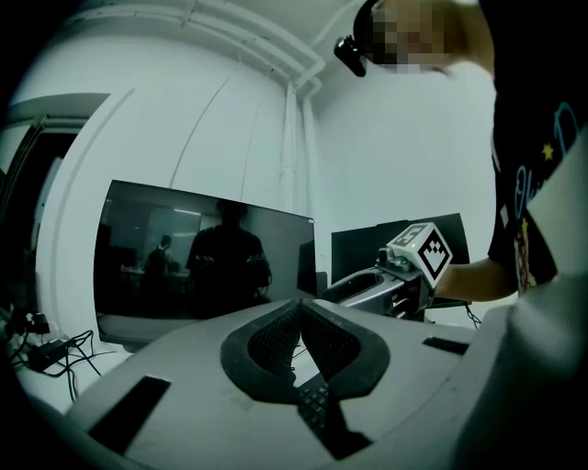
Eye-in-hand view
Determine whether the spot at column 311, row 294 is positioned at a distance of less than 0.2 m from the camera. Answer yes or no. no
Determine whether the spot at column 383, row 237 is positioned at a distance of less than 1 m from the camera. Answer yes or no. yes
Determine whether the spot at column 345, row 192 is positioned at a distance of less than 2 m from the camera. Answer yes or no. yes
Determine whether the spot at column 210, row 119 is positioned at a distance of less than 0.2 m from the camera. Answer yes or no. no
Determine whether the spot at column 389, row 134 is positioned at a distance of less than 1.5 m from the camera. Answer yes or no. yes
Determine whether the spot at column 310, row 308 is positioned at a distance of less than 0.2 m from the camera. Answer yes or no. yes
